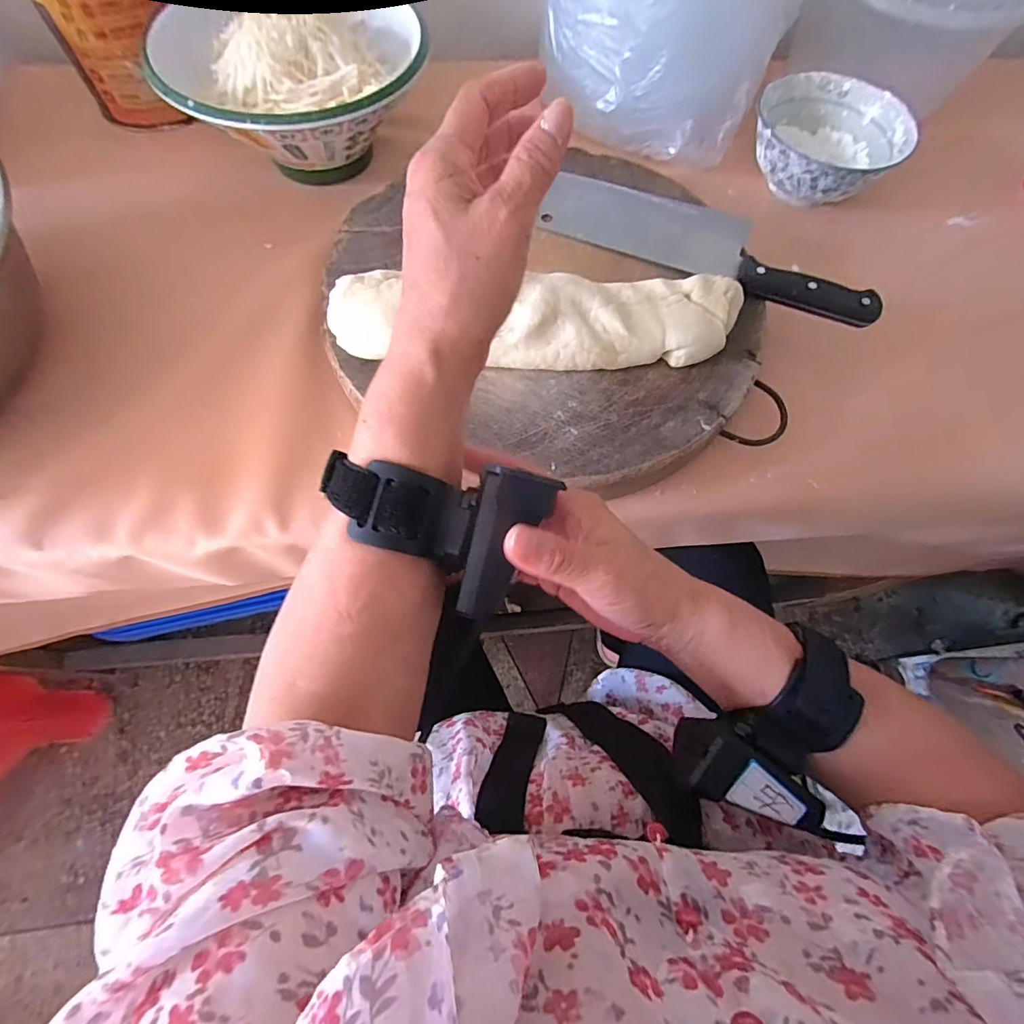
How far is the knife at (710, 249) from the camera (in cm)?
41.0
